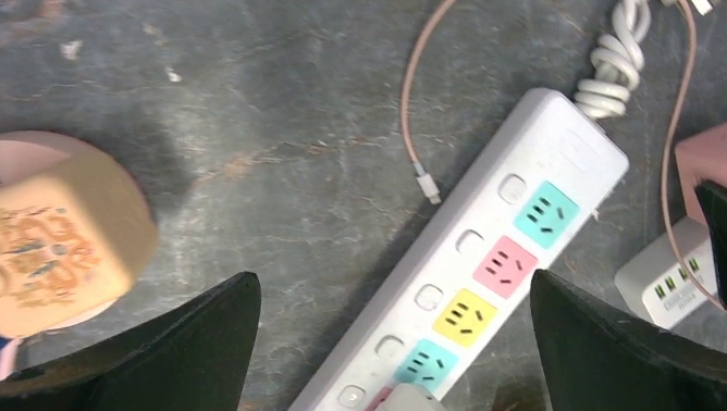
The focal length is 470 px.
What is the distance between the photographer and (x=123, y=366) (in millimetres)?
80

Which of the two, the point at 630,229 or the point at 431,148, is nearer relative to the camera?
the point at 431,148

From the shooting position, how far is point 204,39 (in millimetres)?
255

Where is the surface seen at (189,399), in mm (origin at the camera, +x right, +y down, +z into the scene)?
(-36, 41, 100)

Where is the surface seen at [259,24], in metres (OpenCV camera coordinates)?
(-0.054, -0.096, 0.257)

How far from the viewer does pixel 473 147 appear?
29.7cm

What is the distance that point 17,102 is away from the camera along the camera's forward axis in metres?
0.251

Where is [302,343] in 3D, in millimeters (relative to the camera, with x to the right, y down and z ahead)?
(-41, 93, 317)

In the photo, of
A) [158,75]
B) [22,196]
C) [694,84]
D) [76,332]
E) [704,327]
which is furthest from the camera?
[704,327]

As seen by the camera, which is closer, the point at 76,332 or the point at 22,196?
the point at 22,196

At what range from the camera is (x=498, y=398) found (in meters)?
0.362

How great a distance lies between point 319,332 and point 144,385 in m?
0.241

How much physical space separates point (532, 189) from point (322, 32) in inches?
5.97

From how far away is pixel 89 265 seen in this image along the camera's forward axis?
192mm

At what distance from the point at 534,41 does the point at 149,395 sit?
0.280 m

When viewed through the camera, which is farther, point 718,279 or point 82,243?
point 718,279

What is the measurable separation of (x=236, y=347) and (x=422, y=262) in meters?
0.169

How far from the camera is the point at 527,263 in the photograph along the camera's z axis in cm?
29.4

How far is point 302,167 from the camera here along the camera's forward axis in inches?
11.15

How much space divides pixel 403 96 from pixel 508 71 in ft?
0.226

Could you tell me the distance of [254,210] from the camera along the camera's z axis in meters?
0.286

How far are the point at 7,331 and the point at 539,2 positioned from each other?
1.021 ft

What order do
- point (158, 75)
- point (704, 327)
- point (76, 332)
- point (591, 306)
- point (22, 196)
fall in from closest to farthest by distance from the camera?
1. point (591, 306)
2. point (22, 196)
3. point (158, 75)
4. point (76, 332)
5. point (704, 327)
